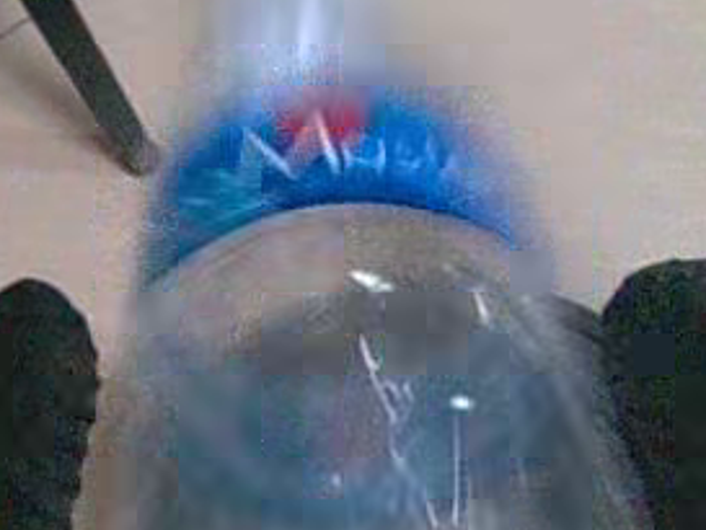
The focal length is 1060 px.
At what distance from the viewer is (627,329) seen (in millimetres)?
99

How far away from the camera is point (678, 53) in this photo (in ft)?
2.50

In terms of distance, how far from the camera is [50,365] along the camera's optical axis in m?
0.09

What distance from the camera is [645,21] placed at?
30.33 inches

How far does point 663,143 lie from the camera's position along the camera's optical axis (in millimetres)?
746

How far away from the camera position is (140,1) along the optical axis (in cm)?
78.9

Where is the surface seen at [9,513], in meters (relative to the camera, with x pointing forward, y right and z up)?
(0.077, -0.026, -0.018)

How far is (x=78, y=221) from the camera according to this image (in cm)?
74.6

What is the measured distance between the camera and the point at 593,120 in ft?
2.47

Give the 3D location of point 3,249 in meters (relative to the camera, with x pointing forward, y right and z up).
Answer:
(0.743, -0.254, 0.012)
